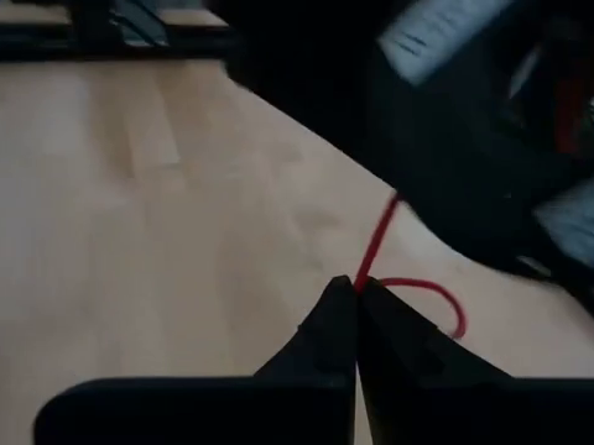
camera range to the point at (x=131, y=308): 0.291 m.
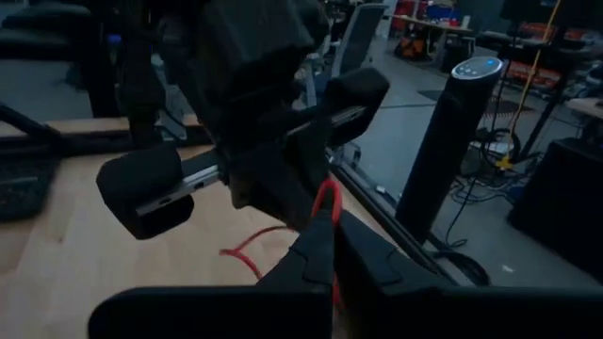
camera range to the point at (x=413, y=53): 5.546 m.
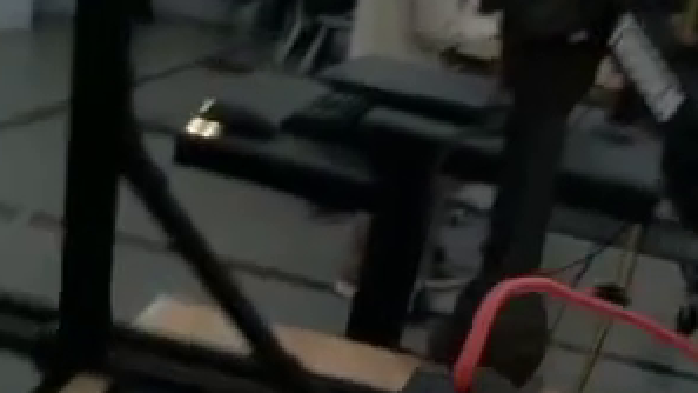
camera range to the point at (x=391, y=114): 1.084 m.
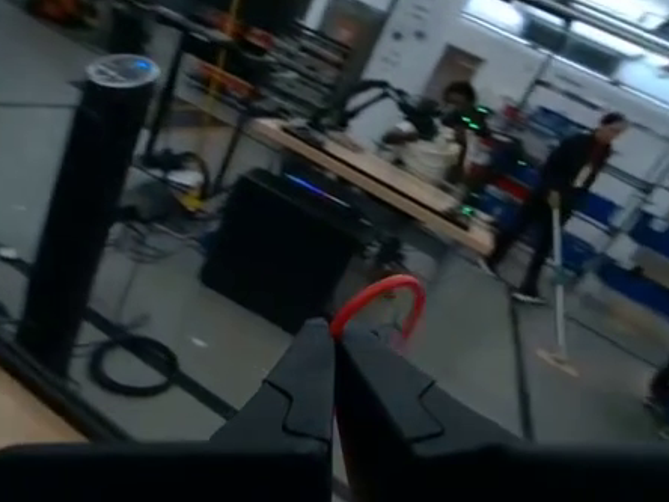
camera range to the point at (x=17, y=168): 2.457 m.
